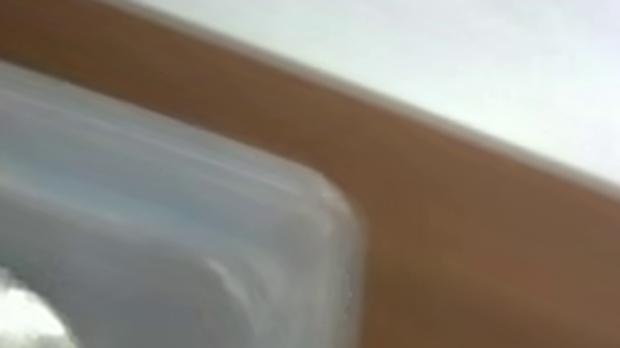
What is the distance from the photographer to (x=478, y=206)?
1.734ft

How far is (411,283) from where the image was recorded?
0.467 metres

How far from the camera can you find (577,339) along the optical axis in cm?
49.4

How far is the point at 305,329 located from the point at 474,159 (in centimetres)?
22.3

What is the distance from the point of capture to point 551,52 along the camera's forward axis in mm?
495

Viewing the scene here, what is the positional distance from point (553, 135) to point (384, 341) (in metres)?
0.235

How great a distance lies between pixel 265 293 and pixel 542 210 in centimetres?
25.5

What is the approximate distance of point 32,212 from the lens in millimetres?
385

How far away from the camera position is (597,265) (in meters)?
0.539

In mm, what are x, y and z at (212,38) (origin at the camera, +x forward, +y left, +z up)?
(525, 81, 109)

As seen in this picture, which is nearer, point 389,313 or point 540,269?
point 389,313

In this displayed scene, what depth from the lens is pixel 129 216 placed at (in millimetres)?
402

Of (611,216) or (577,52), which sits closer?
(577,52)

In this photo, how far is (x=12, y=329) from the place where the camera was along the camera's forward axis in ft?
1.008

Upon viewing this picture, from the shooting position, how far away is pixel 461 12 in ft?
1.577

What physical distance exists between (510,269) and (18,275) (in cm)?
35.3

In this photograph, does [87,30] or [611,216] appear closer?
[87,30]

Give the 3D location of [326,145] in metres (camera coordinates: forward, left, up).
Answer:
(0.507, -0.011, 0.021)

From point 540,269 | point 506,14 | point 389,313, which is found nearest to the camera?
point 389,313

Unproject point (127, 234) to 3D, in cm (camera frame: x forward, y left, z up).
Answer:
(40.0, 11.8, -3.8)

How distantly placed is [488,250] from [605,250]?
108mm

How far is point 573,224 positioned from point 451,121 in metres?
0.126

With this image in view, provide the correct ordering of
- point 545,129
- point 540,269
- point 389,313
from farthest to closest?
point 545,129 > point 540,269 > point 389,313
